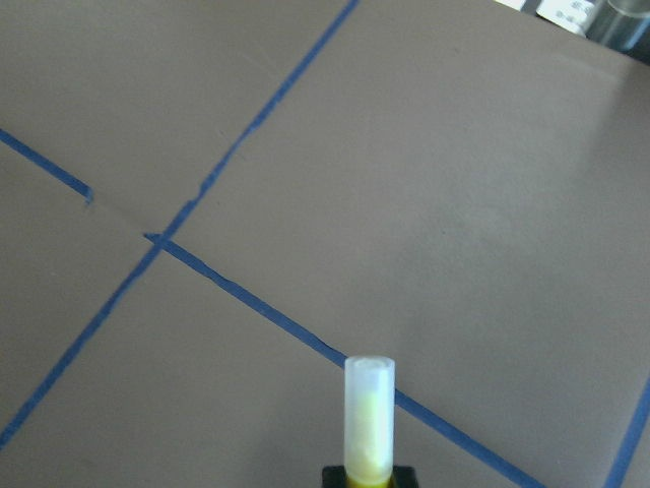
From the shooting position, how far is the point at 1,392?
14.99 inches

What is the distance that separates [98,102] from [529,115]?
42.9 centimetres

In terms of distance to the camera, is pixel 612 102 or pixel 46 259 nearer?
pixel 46 259

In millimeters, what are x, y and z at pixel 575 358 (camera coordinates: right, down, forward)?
(198, 92, 373)

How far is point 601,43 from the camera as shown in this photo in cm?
48.1

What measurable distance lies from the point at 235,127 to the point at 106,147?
12.7 cm

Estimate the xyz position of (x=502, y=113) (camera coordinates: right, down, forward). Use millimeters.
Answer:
(169, -124, 452)

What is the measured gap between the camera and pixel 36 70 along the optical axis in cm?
49.5

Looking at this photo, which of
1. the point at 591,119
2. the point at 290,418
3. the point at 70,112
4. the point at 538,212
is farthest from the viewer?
the point at 70,112

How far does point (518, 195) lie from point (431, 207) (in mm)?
79

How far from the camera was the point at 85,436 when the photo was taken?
0.37 m

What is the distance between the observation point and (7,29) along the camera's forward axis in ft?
1.69

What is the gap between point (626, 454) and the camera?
0.35 metres

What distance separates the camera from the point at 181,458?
0.36 m

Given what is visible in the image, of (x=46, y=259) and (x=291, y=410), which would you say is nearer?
(x=291, y=410)

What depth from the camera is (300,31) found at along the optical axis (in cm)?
49.7

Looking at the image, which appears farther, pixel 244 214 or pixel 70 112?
pixel 70 112

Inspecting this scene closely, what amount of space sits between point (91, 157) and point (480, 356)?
0.40 m

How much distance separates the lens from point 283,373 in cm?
37.7

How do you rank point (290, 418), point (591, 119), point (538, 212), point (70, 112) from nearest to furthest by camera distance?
point (290, 418) < point (538, 212) < point (591, 119) < point (70, 112)

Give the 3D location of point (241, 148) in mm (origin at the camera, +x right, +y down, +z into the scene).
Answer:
(-82, -90, 452)

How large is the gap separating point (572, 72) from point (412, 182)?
20.2cm

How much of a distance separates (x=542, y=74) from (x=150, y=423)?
0.48 m
